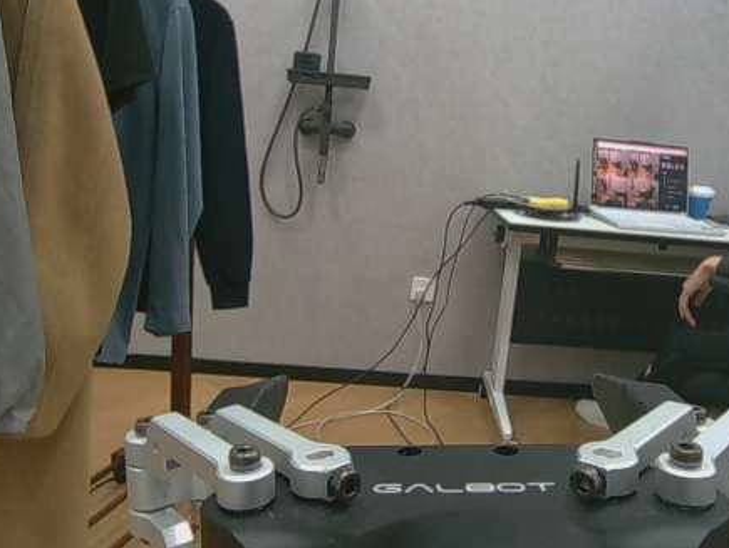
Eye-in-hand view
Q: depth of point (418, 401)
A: 240.5 cm
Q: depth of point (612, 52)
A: 221.3 cm
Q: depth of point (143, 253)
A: 118.9 cm
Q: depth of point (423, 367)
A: 248.8 cm
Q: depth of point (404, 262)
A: 240.9 cm
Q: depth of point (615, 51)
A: 221.1 cm
